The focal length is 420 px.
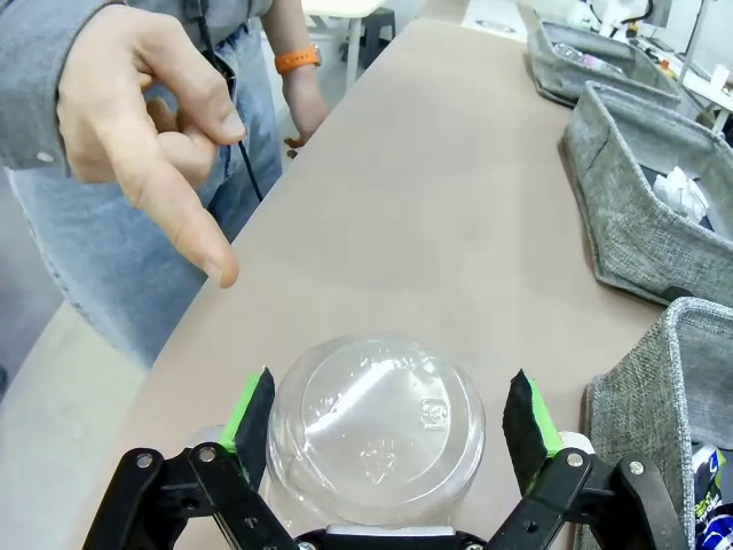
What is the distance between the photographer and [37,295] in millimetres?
1174

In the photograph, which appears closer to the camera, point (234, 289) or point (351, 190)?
point (234, 289)

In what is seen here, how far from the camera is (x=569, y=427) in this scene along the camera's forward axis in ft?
0.690

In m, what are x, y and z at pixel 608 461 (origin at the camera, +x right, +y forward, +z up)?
(0.117, 0.169, -0.089)

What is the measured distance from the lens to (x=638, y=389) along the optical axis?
0.548ft

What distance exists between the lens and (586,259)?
0.306 m

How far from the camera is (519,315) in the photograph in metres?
0.264

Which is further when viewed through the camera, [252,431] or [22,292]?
[22,292]

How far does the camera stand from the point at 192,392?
21.1 cm

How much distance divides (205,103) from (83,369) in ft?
4.203

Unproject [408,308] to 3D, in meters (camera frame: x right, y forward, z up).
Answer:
(0.023, 0.261, -0.017)

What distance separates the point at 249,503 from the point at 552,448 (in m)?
0.078

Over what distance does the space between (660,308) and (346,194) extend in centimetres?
27.3

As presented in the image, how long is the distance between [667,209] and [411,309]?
0.186 meters

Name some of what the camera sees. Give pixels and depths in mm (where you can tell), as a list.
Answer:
- clear plastic cup [377, 427]
- table [435, 219]: 321 mm

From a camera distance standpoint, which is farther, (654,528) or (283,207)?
(283,207)

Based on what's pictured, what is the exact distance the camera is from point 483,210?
1.099 feet

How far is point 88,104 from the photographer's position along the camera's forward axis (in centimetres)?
13.4
